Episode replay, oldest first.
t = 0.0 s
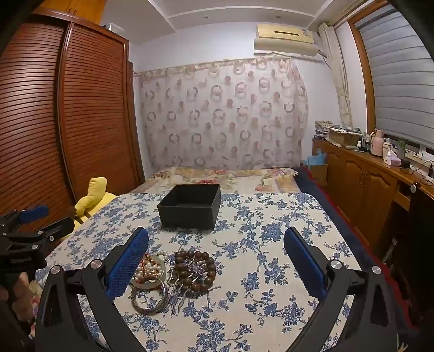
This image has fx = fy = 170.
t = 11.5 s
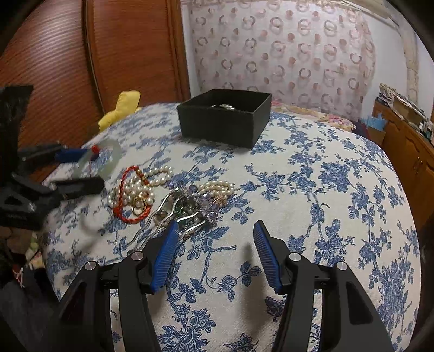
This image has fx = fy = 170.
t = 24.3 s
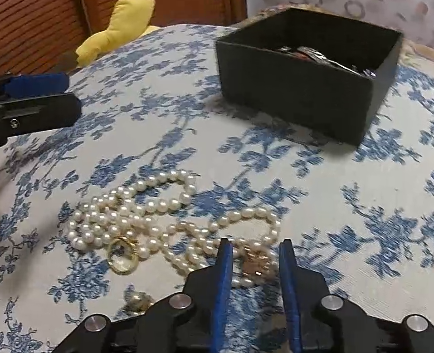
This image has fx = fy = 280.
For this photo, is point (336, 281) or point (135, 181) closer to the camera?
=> Point (336, 281).
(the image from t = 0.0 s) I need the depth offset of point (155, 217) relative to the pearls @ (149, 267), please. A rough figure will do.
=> 18 centimeters.
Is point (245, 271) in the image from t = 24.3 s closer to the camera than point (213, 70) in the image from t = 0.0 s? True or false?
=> True.
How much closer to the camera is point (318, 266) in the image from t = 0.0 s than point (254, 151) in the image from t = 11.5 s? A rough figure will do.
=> 17 centimeters.
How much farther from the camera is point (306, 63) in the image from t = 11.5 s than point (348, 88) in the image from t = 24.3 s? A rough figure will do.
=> 116 centimeters.
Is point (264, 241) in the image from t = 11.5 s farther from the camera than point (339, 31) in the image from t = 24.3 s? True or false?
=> False.
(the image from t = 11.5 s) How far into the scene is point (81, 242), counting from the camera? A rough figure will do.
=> 14 centimeters.
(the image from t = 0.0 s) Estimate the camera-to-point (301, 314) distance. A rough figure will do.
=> 15 centimeters.
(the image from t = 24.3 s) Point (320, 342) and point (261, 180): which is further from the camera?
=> Point (261, 180).
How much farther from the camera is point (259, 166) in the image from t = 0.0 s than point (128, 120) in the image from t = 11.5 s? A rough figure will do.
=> 185 centimeters.
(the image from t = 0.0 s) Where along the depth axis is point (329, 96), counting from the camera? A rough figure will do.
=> 174 centimeters.
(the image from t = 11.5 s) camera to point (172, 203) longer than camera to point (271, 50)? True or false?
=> False.
